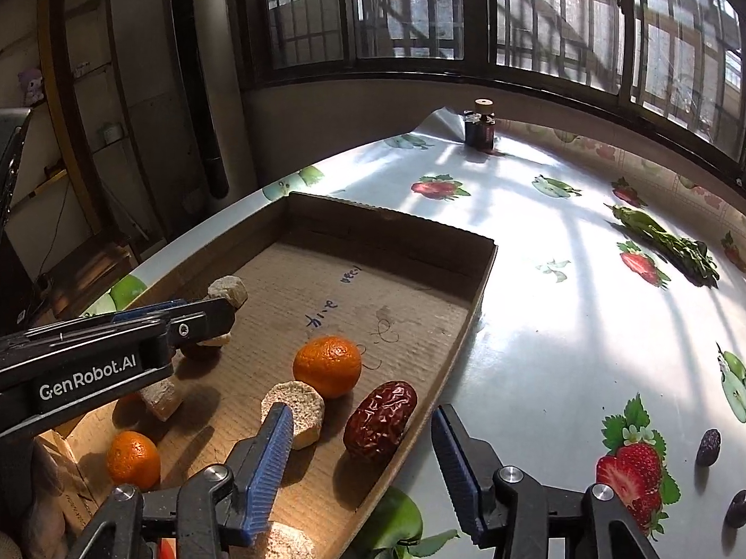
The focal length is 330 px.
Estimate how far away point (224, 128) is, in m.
1.44
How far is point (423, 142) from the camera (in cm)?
51.5
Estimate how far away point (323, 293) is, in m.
0.24
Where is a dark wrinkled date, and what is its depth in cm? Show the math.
Location: (375, 427)
Endpoints: (356, 409), (403, 429)
Size in the image = sqrt((403 - 356)^2 + (429 - 409)^2) = 51 px
True size ≈ 2.3 cm
Distance from the camera = focal length * true size / size in the image = 330 * 2.3 / 51 = 14.9 cm
